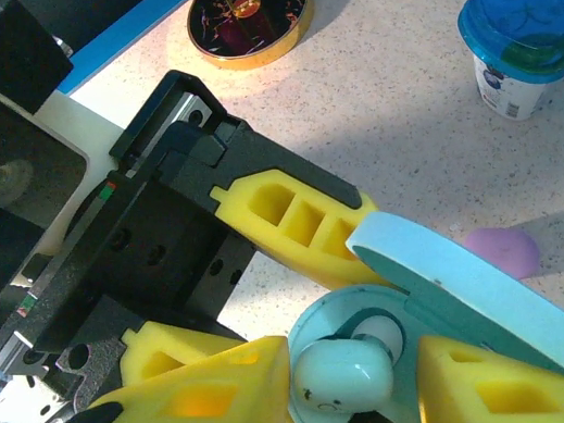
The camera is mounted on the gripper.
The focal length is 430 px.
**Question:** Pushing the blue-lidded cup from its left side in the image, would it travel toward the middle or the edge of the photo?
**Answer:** the edge

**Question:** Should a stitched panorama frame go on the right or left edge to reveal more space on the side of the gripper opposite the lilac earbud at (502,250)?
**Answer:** left

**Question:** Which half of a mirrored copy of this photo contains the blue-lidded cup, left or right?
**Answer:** left

